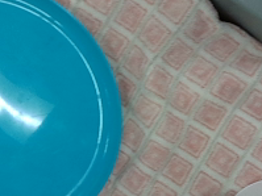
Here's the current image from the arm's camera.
From the plate at (5, 105) to point (207, 95) it is 5.2 inches.
Seen from the camera, point (117, 40) lies at a depth of 10.6 inches.
The z-distance from the camera to the plate at (5, 105) is 10.6 inches.
